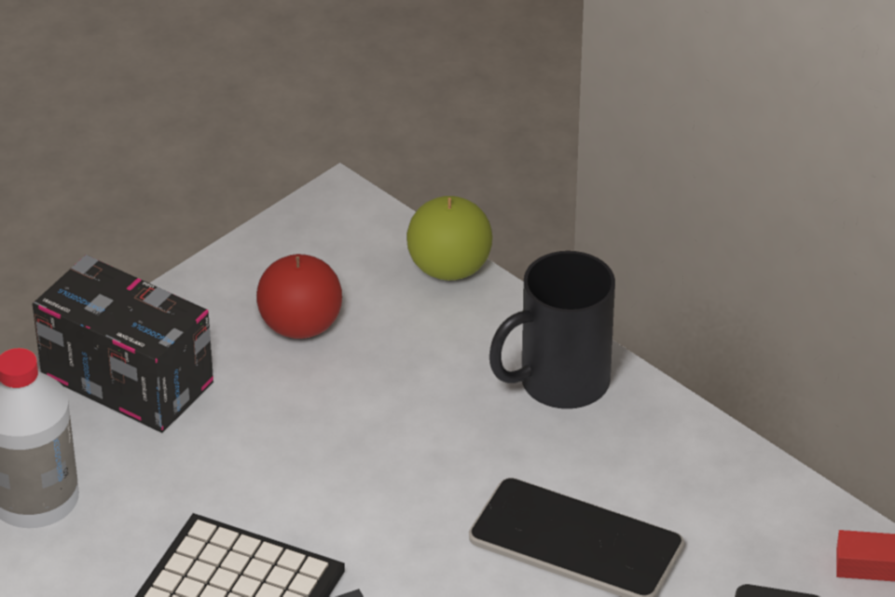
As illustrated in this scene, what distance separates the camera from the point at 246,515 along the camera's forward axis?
7.705 ft

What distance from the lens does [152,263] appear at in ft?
12.967

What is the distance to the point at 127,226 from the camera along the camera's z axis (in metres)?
4.007

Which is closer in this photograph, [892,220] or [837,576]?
[837,576]

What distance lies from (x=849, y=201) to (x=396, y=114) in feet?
5.058

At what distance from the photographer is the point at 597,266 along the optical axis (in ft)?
7.916

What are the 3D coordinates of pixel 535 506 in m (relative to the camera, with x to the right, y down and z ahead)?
(0.068, 0.162, 2.344)

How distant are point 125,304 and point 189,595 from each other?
0.268 meters

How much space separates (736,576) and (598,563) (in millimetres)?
106

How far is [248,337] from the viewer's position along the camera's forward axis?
8.197 feet

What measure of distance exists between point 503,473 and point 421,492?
0.222 feet

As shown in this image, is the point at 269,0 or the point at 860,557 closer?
the point at 860,557

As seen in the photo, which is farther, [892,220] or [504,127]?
[504,127]

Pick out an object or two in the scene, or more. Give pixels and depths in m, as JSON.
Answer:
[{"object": "bottle", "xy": [34, 445], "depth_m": 2.280}, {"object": "phone", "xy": [576, 539], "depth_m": 2.318}]

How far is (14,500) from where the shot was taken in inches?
91.30

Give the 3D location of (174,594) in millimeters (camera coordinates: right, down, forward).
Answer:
(-205, 223, 2269)

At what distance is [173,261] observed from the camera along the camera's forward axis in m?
3.955

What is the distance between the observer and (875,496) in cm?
289.8
